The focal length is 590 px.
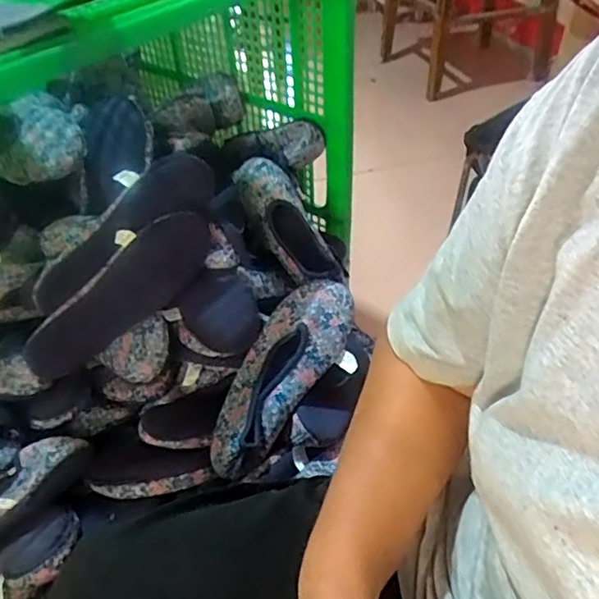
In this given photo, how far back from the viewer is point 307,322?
0.704 m

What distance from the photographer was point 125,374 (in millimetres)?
745

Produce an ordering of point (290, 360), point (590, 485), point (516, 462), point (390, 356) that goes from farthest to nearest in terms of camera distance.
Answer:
point (290, 360) > point (390, 356) > point (516, 462) > point (590, 485)

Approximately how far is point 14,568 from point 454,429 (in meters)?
0.499

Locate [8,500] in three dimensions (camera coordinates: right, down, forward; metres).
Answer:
(-0.325, 0.224, 0.658)

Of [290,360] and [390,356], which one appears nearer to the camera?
[390,356]

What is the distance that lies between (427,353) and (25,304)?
60.8cm

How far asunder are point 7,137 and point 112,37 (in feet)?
1.286

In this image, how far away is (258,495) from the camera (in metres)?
0.484

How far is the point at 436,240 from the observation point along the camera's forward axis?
6.850 feet

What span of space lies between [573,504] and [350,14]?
0.682 m

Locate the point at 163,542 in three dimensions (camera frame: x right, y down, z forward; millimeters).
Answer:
(-96, 173, 417)

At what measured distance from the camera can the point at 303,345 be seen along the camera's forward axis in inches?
27.32

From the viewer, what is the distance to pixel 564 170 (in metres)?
0.273

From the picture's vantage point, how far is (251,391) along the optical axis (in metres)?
0.688

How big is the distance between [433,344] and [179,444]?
0.401 metres

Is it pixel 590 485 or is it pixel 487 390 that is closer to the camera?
pixel 590 485

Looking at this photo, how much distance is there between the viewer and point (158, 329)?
2.369 ft

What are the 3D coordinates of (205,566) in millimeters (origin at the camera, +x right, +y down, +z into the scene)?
(-66, 187, 411)

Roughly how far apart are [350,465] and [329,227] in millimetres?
692

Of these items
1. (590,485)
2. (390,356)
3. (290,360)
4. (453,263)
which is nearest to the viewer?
(590,485)

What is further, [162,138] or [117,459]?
[162,138]

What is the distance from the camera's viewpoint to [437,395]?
41.4cm
